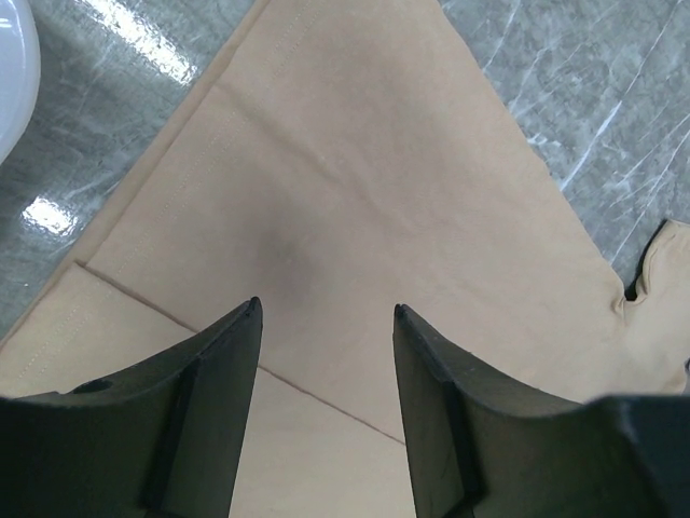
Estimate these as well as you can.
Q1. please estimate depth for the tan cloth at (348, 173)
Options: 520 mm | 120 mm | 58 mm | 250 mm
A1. 250 mm

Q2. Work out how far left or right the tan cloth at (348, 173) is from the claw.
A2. Right: 7 mm

